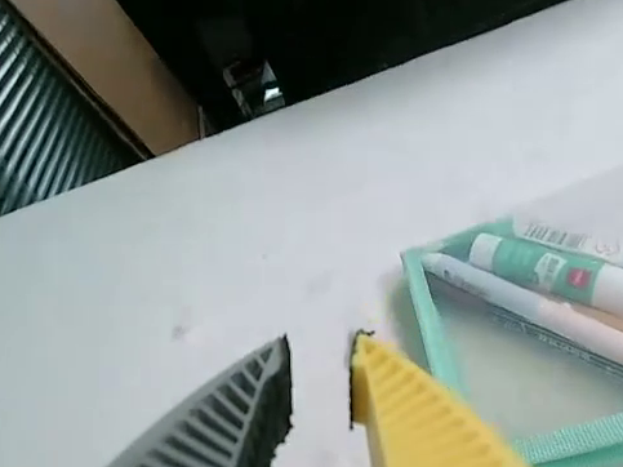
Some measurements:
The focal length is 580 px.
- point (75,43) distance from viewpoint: 96.2 cm
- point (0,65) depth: 90.3 cm
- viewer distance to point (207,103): 147.3 cm
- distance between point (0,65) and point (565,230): 88.6 cm
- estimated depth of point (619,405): 23.9 cm
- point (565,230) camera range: 31.1 cm
